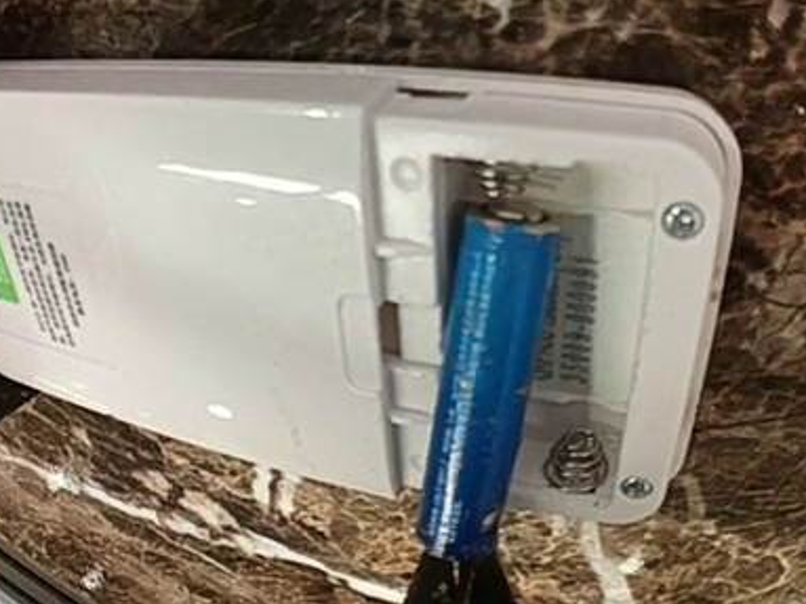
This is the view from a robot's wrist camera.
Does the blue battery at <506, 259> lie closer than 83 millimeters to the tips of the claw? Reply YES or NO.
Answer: YES
